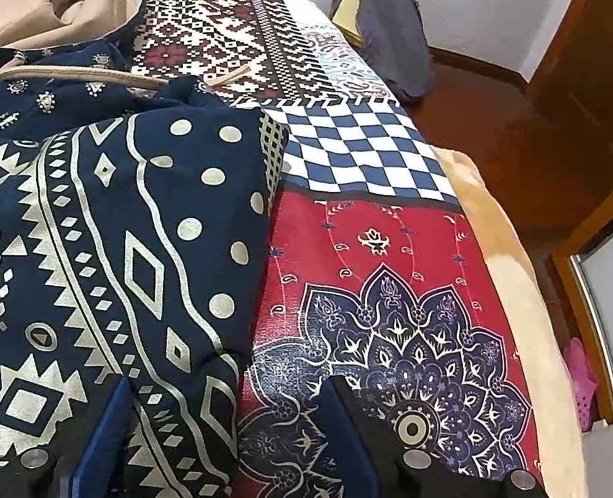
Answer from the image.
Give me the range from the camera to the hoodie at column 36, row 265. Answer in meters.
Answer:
0.097 m
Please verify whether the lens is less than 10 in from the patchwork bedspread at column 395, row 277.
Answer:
yep
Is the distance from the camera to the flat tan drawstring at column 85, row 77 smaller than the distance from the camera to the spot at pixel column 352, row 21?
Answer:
yep
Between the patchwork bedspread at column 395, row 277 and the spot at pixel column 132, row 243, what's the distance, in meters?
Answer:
0.099 m
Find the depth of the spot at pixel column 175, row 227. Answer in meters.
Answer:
0.114 m
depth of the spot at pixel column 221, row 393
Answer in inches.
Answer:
3.9 in
